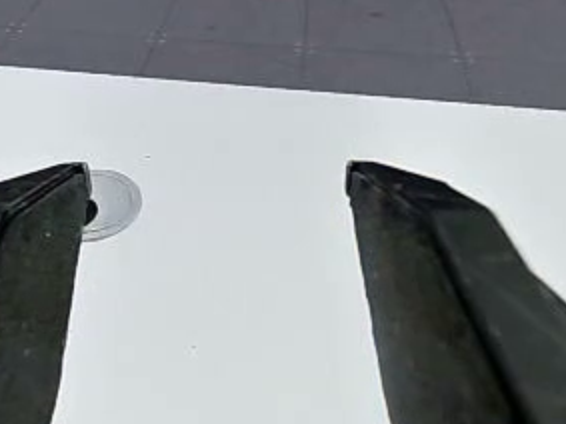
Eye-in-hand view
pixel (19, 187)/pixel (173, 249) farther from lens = pixel (173, 249)
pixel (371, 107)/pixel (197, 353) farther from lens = pixel (371, 107)
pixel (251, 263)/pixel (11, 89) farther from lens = pixel (11, 89)
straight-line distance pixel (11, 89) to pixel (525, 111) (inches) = 14.5
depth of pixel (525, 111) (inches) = 17.2
